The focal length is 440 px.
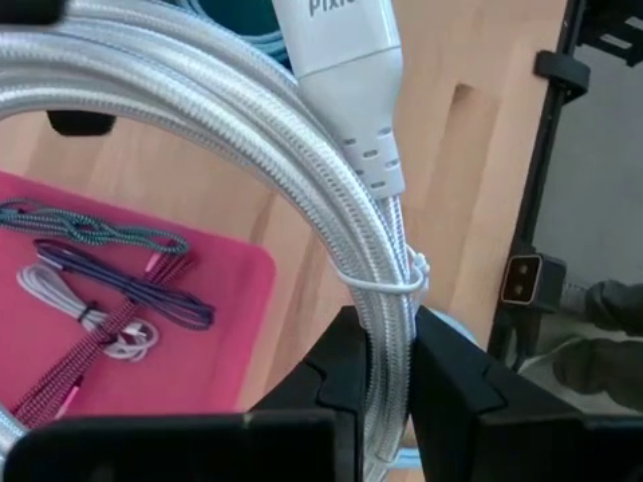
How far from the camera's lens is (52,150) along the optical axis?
0.36 m

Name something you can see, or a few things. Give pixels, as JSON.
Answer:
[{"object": "white cable coil", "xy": [177, 127]}]

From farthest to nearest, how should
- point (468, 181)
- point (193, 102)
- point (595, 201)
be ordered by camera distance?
point (595, 201), point (468, 181), point (193, 102)

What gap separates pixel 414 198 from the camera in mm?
395

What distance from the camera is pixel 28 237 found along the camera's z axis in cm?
35.1

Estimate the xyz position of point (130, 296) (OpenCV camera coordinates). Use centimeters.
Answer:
(-14.8, 4.3, 34.2)

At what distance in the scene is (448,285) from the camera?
15.37 inches

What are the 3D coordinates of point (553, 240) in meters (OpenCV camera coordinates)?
(0.708, -0.002, 1.282)

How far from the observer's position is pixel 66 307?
0.34 metres

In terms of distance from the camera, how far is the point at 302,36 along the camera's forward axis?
0.251ft

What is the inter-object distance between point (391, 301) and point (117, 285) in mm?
312

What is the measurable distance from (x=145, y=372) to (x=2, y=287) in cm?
12.9

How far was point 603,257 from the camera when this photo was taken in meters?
1.30

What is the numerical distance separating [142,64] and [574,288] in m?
1.42

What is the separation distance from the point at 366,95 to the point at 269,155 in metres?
0.02

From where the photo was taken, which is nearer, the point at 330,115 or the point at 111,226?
the point at 330,115

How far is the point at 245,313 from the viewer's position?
14.39 inches

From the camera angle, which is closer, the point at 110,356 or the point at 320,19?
the point at 320,19
